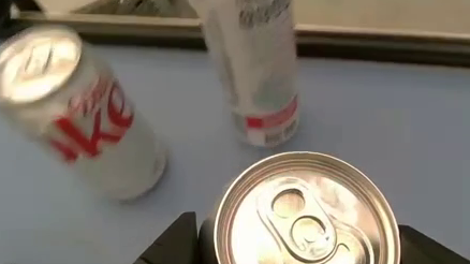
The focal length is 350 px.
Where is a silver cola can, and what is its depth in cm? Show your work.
Position in the image: (300, 239)
Opposite edges: (203, 254), (399, 254)
Size in the image = 399 − 203 = 196 px
Physical size ≈ 5.3 cm
Depth = focal length × physical size / size in the image = 350 × 5.3 / 196 = 9.5 cm
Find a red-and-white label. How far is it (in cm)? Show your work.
Position in the image: (96, 121)
Opposite edges: (55, 149), (125, 97)
Size in the image = √((125 − 55)² + (149 − 97)²) = 87 px
Physical size ≈ 5.2 cm
Depth = focal length × physical size / size in the image = 350 × 5.2 / 87 = 20.9 cm
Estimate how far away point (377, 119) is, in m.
0.310
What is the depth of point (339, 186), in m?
0.103
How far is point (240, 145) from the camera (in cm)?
31.1
